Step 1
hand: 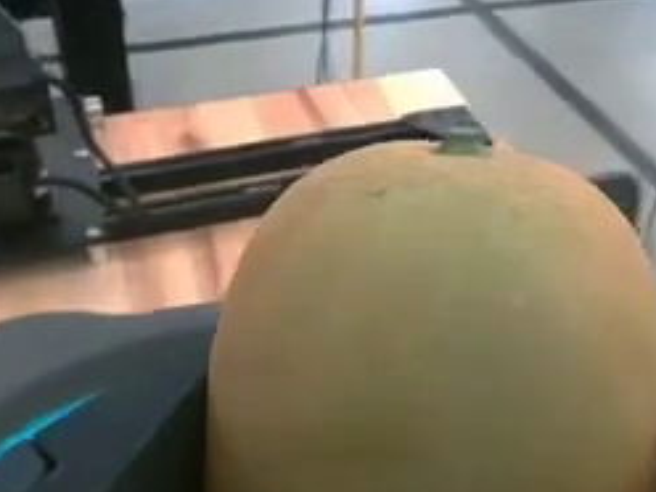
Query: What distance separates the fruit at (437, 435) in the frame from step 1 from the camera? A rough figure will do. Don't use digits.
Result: eight centimetres
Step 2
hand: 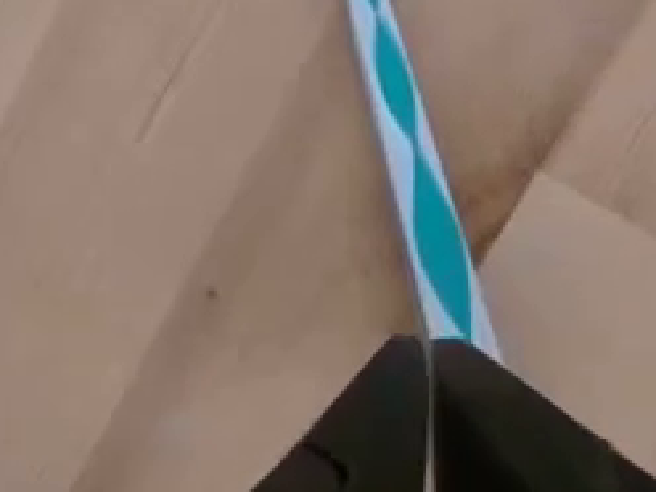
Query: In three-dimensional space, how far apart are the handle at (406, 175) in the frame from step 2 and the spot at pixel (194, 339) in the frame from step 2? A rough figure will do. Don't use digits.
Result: five centimetres
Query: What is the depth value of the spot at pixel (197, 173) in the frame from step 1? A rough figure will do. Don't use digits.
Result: sixty-nine centimetres
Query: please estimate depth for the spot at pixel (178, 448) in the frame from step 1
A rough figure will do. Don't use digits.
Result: eight centimetres
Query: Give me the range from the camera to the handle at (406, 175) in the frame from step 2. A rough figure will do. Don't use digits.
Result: fifteen centimetres
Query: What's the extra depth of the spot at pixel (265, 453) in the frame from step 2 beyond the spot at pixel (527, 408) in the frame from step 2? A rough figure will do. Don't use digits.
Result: nine centimetres
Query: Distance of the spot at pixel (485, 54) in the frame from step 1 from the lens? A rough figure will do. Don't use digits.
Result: two hundred seventy-four centimetres
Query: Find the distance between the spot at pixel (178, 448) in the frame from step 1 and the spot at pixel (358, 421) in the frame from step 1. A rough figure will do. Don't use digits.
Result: two centimetres
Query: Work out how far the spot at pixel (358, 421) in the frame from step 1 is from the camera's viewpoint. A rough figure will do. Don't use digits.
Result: eight centimetres
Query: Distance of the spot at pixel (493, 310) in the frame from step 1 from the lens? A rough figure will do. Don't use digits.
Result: eight centimetres
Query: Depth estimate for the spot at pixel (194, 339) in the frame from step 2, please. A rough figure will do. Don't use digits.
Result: seventeen centimetres
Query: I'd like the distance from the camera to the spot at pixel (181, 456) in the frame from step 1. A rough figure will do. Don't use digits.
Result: eight centimetres
